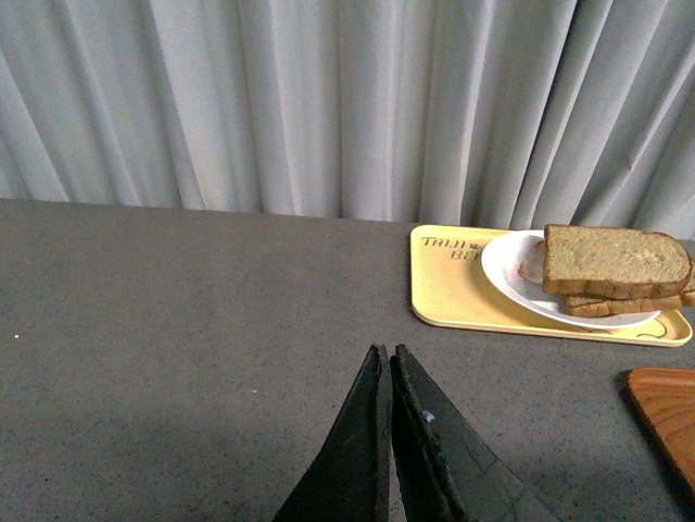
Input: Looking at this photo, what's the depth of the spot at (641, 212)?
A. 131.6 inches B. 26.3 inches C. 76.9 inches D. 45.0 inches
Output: B
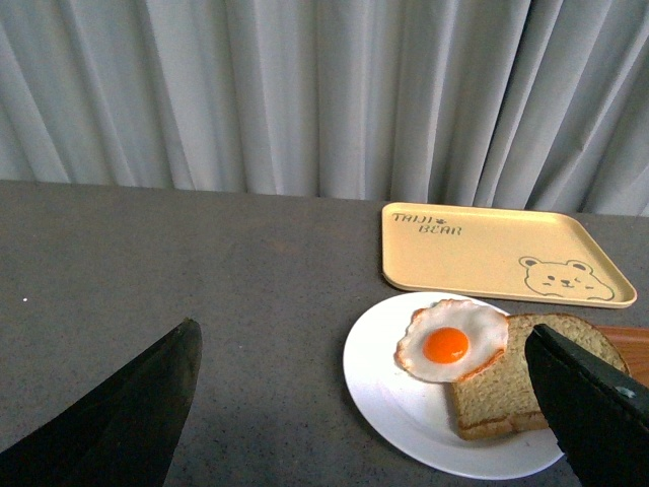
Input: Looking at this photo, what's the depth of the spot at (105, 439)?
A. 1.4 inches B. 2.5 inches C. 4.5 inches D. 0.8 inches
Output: B
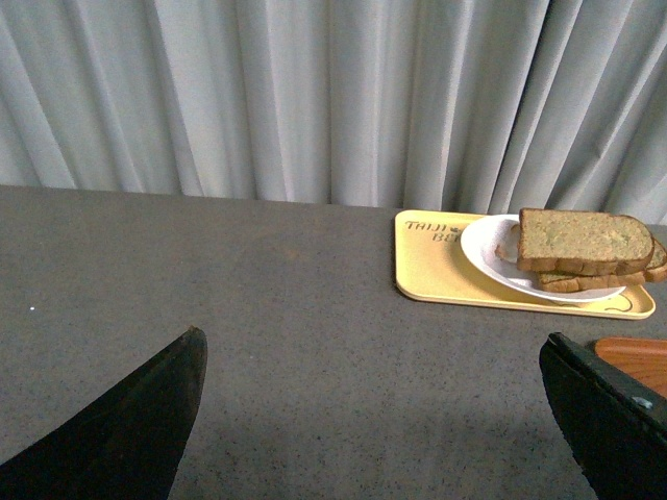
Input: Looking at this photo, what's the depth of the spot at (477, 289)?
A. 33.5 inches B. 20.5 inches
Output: B
